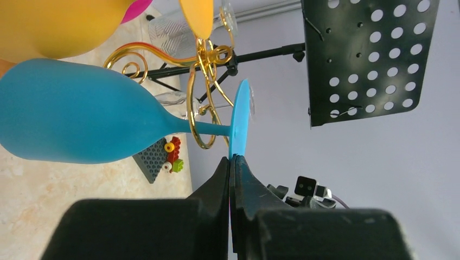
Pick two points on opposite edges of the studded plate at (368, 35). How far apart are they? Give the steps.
Actual size ≈ 26.3 cm
Edges: (307, 63), (426, 63)
Size in pixels = 426 − 307 = 119 px
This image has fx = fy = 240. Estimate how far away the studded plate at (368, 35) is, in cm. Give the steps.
Depth = focal length × actual size / size in pixels = 240 × 26.3 / 119 = 53.0 cm
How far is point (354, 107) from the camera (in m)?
0.586
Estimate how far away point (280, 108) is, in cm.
85.6
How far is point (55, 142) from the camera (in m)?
0.144
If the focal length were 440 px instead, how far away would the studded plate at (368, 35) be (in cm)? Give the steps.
Depth = focal length × actual size / size in pixels = 440 × 26.3 / 119 = 97.2 cm
